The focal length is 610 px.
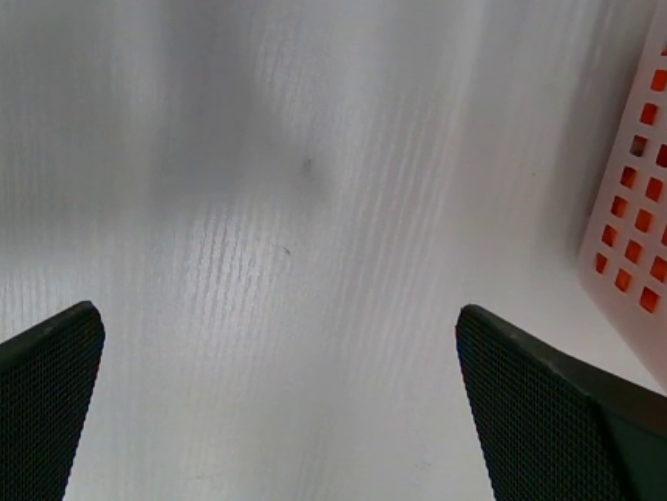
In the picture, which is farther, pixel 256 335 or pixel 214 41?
pixel 256 335

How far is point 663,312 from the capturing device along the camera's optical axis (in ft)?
0.61

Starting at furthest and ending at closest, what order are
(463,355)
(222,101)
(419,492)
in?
(419,492) > (222,101) > (463,355)

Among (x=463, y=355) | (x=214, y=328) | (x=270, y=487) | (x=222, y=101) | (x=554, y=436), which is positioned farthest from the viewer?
(x=270, y=487)

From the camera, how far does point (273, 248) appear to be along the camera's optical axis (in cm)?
19.5

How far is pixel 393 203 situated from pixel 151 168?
8.0 cm

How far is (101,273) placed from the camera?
0.585ft

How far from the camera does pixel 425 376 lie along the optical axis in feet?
0.79

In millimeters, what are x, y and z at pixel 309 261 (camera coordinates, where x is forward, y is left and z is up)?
(202, 8, -4)

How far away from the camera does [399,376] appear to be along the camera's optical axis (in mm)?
236

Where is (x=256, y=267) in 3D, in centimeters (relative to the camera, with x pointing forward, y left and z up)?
(19.6, 2.5, -0.5)

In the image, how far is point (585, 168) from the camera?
0.745 feet

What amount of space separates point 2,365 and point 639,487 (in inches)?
3.75

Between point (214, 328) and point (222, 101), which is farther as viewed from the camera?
point (214, 328)

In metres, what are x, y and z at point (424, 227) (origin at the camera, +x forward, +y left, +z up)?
(0.212, -0.031, 0.008)

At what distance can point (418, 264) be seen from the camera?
21.8 centimetres

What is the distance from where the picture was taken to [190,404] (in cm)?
20.8

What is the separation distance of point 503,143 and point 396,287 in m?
0.06

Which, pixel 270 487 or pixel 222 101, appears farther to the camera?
pixel 270 487

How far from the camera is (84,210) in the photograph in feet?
0.55

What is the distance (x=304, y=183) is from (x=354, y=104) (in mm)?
29

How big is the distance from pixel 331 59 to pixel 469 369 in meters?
0.10
